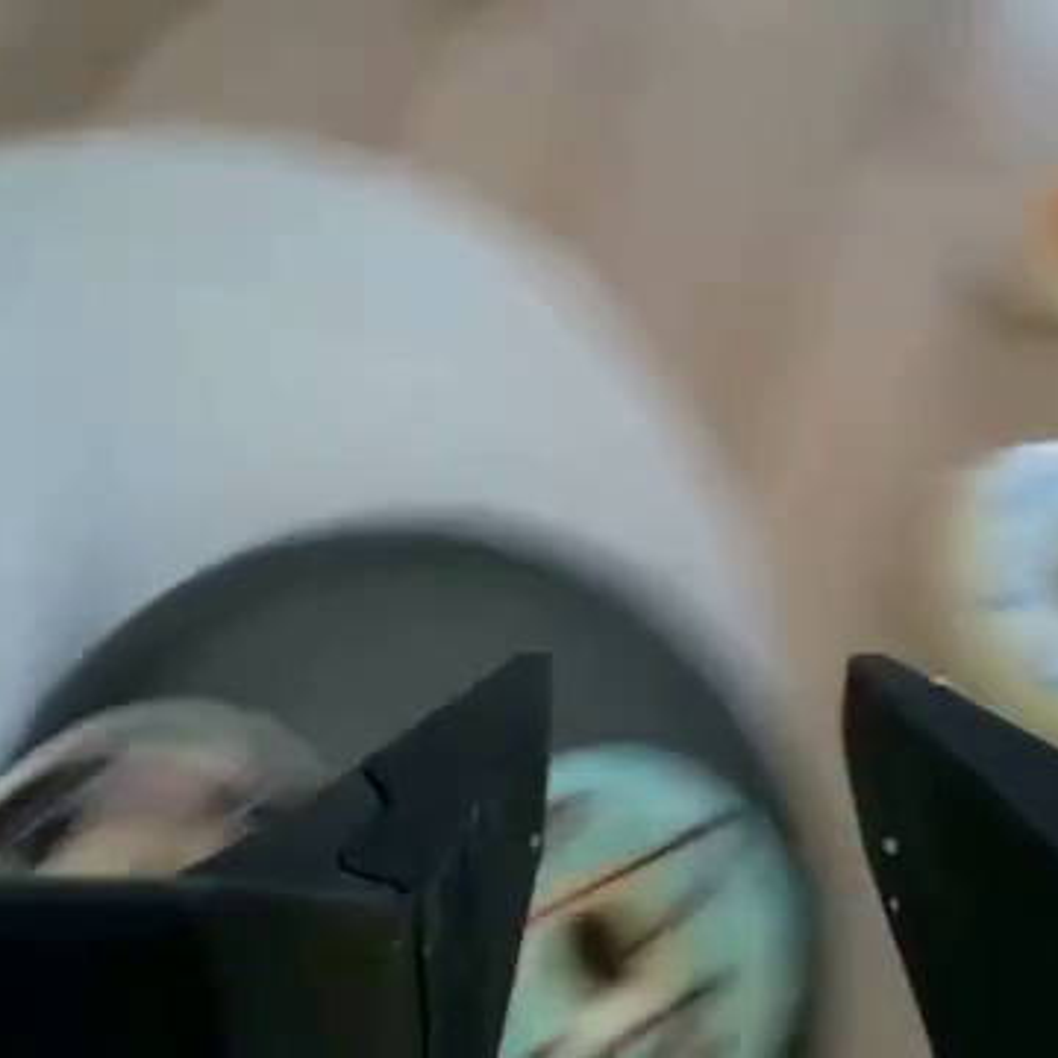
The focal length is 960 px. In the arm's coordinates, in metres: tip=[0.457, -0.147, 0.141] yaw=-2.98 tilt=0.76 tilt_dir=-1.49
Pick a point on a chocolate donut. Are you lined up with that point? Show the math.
Chocolate donut: pixel (101, 809)
Spot straight below the gripper: (625, 815)
Offset right in the picture ≈ -0.102 m
Offset up in the picture ≈ -0.001 m
Picture right, in the arm's axes = (cos(yaw), sin(yaw)) = (cos(-2.98), sin(-2.98)) = (-0.987, -0.161)
Picture up, in the arm's axes = (-sin(yaw), cos(yaw)) = (0.161, -0.987)
Move = offset right * picture right + offset up * picture up = -0.102 * (-0.987, -0.161) + (-0.001) * (0.161, -0.987) = (0.101, 0.017) m
Goal = tip + move = (0.457, -0.147) + (0.101, 0.017) = (0.558, -0.130) m
Length of the move = sqrt(0.101^2 + 0.017^2) = 0.102 m
Lined up (within 0.02 m)? 0.102 >= 0.02, so no
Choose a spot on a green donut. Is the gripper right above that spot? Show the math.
Green donut: pixel (645, 918)
Spot straight below the gripper: (625, 815)
Offset right in the picture ≈ 0.004 m
Offset up in the picture ≈ -0.019 m
Picture right, in the arm's axes = (cos(yaw), sin(yaw)) = (cos(-2.98), sin(-2.98)) = (-0.987, -0.161)
Picture up, in the arm's axes = (-sin(yaw), cos(yaw)) = (0.161, -0.987)
Move = offset right * picture right + offset up * picture up = 0.004 * (-0.987, -0.161) + (-0.019) * (0.161, -0.987) = (-0.007, 0.018) m
Goal = tip + move = (0.457, -0.147) + (-0.007, 0.018) = (0.450, -0.129) m
Length of the move = sqrt((-0.007)^2 + 0.018^2) = 0.019 m
Lined up (within 0.02 m)? 0.019 < 0.02, so yes
